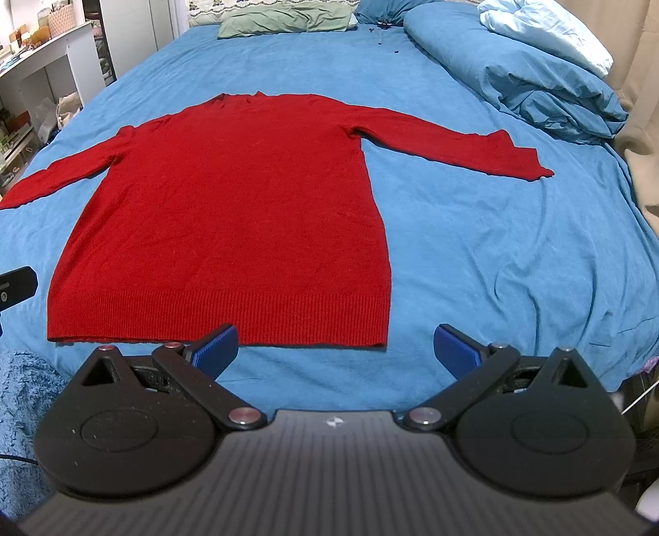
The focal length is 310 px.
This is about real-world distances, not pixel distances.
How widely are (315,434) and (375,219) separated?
0.334m

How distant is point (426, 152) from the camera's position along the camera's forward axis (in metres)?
0.478

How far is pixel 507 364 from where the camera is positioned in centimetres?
7.7

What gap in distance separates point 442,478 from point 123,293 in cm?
35.7

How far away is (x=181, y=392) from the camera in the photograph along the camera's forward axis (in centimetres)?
7.0

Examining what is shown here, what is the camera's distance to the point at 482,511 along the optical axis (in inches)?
1.28

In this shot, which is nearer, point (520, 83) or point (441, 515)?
point (441, 515)

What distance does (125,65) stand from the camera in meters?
1.044

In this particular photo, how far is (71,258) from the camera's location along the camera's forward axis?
31.5 centimetres

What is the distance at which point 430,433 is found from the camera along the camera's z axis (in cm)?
5.4

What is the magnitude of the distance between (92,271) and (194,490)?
15.61 inches

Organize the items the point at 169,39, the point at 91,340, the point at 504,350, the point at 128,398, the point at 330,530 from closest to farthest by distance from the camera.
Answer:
1. the point at 330,530
2. the point at 128,398
3. the point at 504,350
4. the point at 91,340
5. the point at 169,39

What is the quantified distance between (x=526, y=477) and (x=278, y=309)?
0.265 m

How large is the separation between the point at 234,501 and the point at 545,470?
0.054 m

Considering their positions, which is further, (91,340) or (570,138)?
(570,138)

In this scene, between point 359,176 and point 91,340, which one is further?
point 359,176

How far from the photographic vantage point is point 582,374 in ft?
0.207

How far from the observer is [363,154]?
471 mm

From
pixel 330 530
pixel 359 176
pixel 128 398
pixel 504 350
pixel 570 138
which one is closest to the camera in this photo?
pixel 330 530

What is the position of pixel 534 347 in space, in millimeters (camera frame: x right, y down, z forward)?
(209, 86, 265)

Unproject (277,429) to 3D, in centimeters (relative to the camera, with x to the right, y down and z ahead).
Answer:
(-1.2, 3.3, 5.5)

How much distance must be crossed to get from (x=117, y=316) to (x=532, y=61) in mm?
959

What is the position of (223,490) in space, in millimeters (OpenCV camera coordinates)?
(-18, 37, 38)
